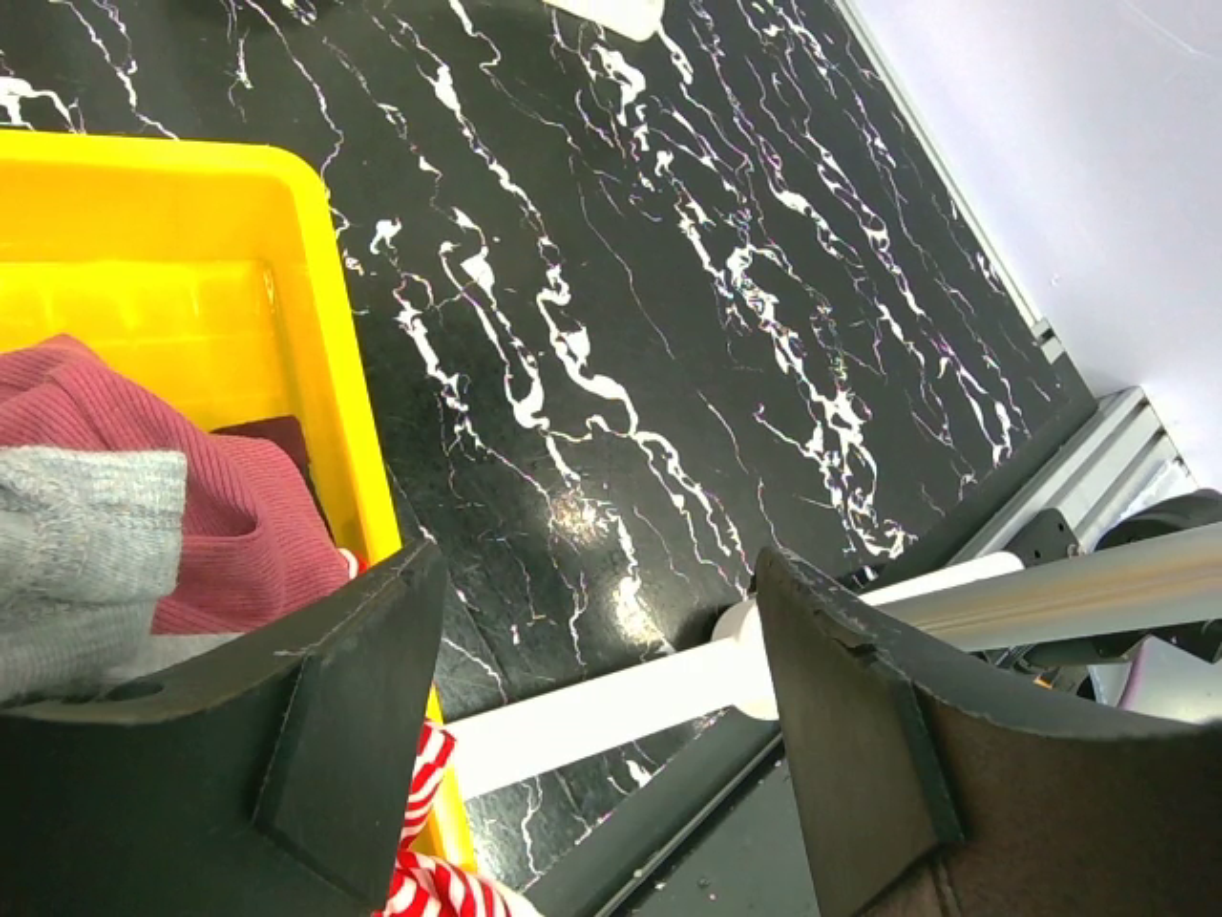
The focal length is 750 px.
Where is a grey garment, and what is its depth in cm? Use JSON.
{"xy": [90, 520], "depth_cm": 9.7}
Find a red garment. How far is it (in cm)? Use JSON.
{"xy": [260, 558], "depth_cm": 16.0}
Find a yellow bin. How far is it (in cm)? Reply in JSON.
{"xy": [184, 256], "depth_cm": 30.4}
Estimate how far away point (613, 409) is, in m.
0.392
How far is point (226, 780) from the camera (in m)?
0.063
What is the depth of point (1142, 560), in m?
0.223
